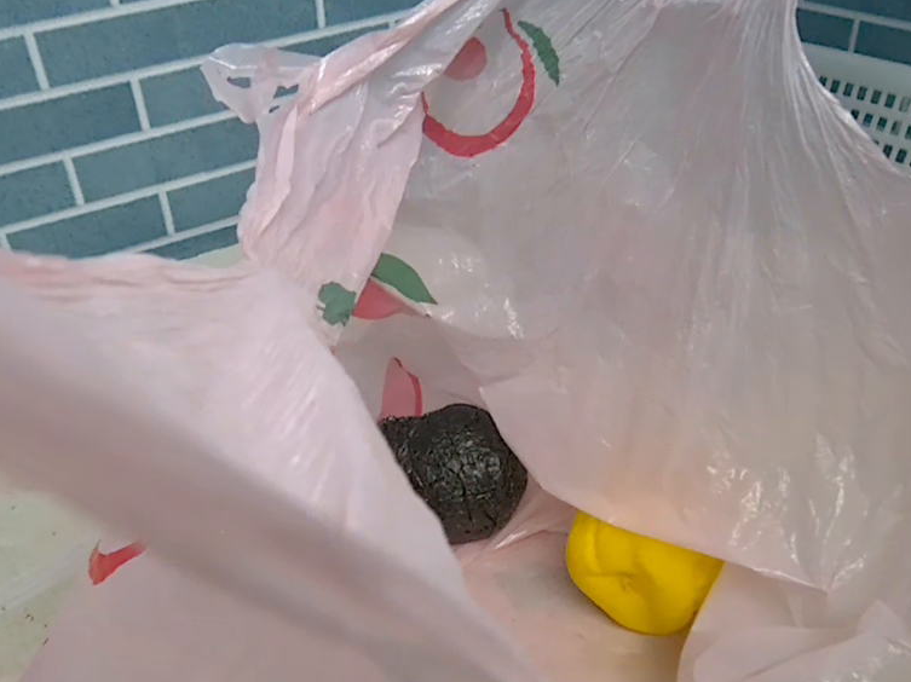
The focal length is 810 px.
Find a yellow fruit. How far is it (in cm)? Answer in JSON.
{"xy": [644, 579], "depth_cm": 32.2}
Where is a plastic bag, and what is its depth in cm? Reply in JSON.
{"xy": [773, 347], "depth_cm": 26.2}
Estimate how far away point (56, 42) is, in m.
0.58
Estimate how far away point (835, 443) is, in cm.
25.7
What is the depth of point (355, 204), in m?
0.23
